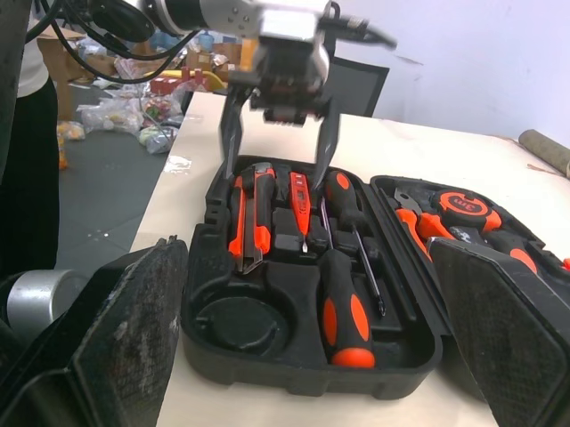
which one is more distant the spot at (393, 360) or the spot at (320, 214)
spot at (320, 214)
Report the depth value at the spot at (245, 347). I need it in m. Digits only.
0.186
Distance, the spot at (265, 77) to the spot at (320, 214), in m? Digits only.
0.123
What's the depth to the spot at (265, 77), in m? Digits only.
0.261
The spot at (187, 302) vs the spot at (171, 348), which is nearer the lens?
spot at (171, 348)
